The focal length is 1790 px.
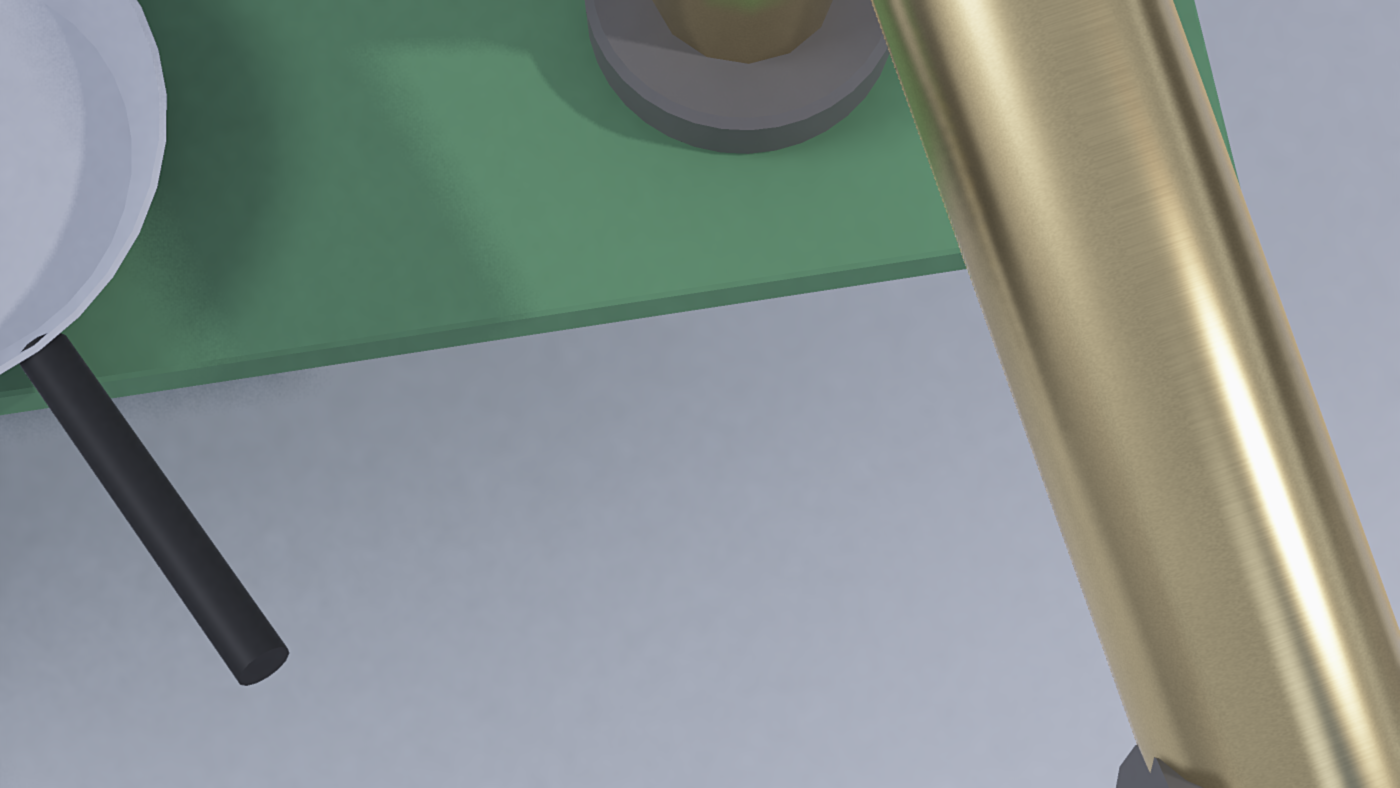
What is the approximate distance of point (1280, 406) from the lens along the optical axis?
19.46 inches

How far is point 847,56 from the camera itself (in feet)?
2.52

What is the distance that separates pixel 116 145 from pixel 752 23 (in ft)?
0.95

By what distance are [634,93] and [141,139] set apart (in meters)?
0.21

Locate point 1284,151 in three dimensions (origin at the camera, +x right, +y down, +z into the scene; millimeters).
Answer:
(530, -220, 1626)

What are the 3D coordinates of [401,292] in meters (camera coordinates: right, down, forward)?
(-0.130, -0.044, 0.779)

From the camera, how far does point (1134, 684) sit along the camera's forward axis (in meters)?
0.51

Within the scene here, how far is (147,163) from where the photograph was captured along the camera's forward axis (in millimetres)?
759

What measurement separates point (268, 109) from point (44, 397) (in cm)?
16.6

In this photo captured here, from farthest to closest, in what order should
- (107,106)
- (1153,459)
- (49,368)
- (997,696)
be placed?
(997,696), (107,106), (49,368), (1153,459)

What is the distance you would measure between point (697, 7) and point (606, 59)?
60mm

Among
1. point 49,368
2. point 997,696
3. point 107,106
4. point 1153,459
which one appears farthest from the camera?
point 997,696

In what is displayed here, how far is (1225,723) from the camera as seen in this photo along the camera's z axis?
49.2 cm

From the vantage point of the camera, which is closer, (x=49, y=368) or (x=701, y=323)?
(x=49, y=368)

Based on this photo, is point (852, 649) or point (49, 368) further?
point (852, 649)

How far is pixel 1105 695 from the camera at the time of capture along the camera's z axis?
1.51 m

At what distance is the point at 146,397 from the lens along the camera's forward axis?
156.7 centimetres

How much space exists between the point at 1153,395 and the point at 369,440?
3.761 ft

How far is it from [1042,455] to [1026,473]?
1051 mm

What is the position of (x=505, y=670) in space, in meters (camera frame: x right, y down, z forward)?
(-0.164, 0.233, 1.511)

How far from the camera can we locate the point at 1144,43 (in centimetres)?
49.5

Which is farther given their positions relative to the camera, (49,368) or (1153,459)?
(49,368)

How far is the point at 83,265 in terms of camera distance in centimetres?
77.7
